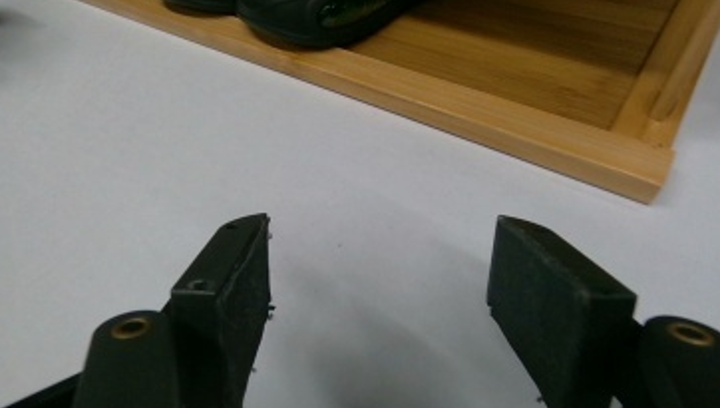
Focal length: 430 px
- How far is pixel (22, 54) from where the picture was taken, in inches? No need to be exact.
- 10 in
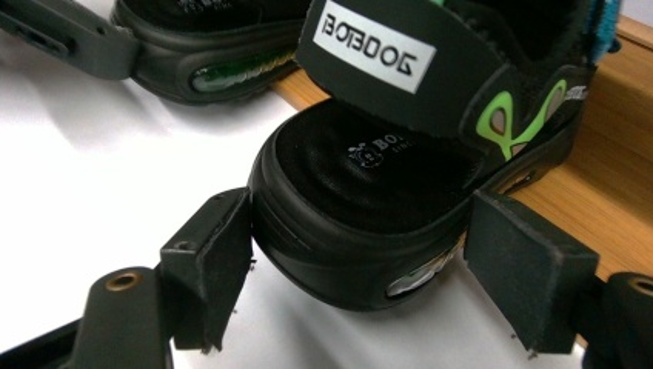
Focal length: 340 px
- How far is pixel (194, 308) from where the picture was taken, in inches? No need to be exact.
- 3 in
